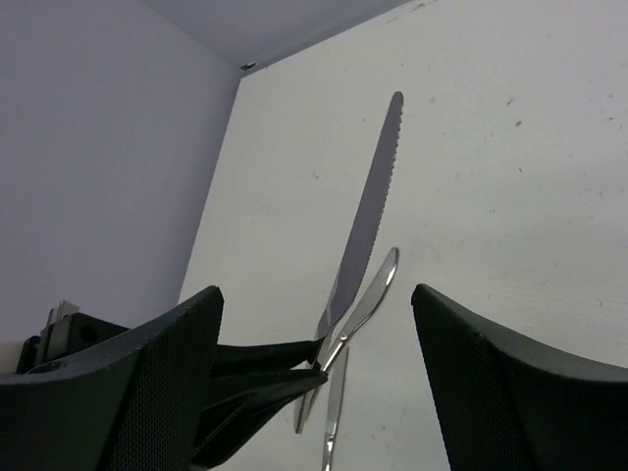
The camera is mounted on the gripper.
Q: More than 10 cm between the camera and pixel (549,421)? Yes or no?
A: No.
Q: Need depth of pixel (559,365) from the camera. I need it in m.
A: 0.072 m.
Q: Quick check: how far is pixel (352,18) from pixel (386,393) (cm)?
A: 53.9 cm.
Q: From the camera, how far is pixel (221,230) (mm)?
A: 677 mm.
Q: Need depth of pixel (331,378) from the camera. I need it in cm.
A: 42.3 cm.
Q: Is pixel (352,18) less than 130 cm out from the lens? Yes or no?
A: Yes.
